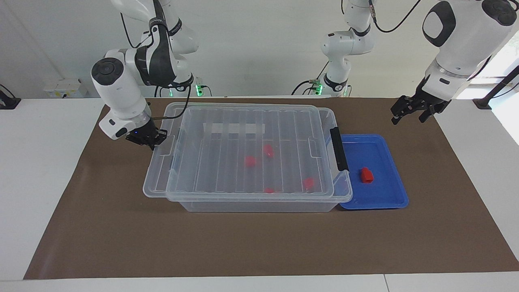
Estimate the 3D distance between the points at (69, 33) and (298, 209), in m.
1.763
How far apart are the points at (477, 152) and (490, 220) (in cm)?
32.6
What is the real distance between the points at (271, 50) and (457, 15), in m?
1.306
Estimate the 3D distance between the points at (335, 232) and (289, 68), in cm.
132.8
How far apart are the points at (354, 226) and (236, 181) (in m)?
0.454
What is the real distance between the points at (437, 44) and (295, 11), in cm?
113.4
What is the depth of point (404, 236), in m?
0.864
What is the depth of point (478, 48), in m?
0.509
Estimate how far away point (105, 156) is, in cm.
102.7
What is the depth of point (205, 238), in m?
0.850
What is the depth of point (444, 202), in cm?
94.7
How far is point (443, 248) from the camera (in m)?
0.846
